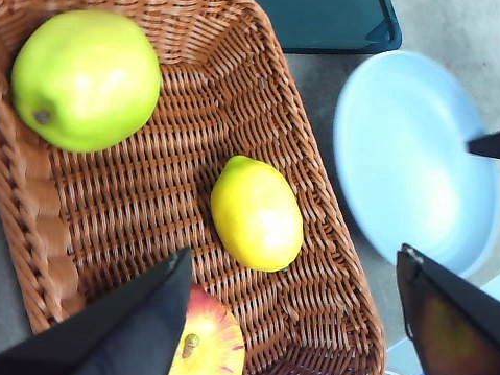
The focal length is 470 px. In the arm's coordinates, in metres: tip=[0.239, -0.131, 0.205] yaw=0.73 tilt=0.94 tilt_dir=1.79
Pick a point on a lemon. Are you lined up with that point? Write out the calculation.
Lemon: pixel (256, 212)
Spot straight below the gripper: (115, 325)
Error right in the picture: about 0.062 m
Error up in the picture: about 0.066 m
Picture right, in the arm's axes = (cos(yaw), sin(yaw)) = (cos(0.73), sin(0.73)) = (0.745, 0.667)
Picture up, in the arm's axes = (-sin(yaw), cos(yaw)) = (-0.667, 0.745)
Move = error right * picture right + error up * picture up = 0.062 * (0.745, 0.667) + 0.066 * (-0.667, 0.745) = (0.002, 0.091) m
New position = tip + move = (0.239, -0.131) + (0.002, 0.091) = (0.241, -0.040) m
Length of the move = sqrt(0.002^2 + 0.091^2) = 0.091 m
Lined up (within 0.02 m)? 0.091 >= 0.02, so no
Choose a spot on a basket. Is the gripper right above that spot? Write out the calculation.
Basket: pixel (319, 259)
Spot straight below the gripper: (115, 325)
Error right in the picture: about 0.125 m
Error up in the picture: about 0.048 m
Picture right, in the arm's axes = (cos(yaw), sin(yaw)) = (cos(0.73), sin(0.73)) = (0.745, 0.667)
Picture up, in the arm's axes = (-sin(yaw), cos(yaw)) = (-0.667, 0.745)
Move = error right * picture right + error up * picture up = 0.125 * (0.745, 0.667) + 0.048 * (-0.667, 0.745) = (0.061, 0.119) m
New position = tip + move = (0.239, -0.131) + (0.061, 0.119) = (0.300, -0.012) m
Length of the move = sqrt(0.061^2 + 0.119^2) = 0.134 m
Lined up (within 0.02 m)? 0.134 >= 0.02, so no
